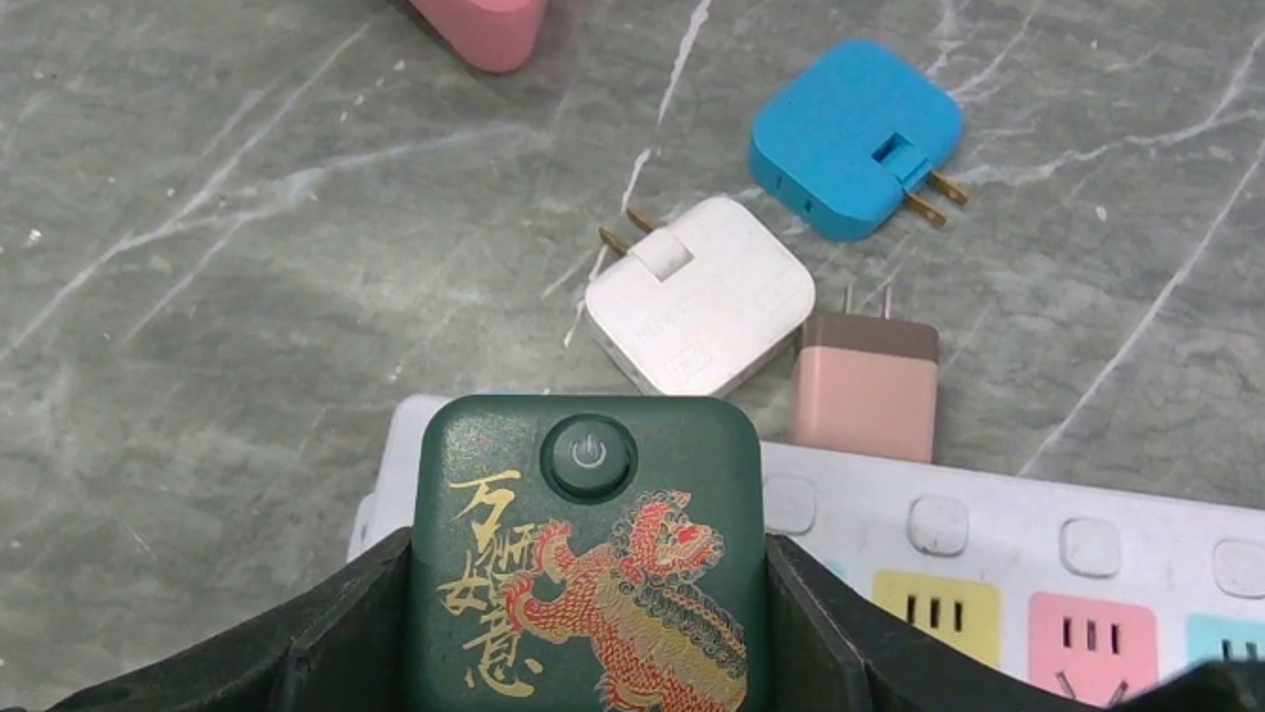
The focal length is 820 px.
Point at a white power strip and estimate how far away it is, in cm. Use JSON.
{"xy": [1090, 586], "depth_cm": 22.0}
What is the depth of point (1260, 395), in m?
0.269
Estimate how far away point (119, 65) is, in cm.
31.0
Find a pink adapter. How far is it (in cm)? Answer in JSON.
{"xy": [478, 38], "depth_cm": 29.0}
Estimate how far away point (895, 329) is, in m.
0.249
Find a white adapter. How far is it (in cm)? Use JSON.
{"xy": [701, 297], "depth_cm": 26.2}
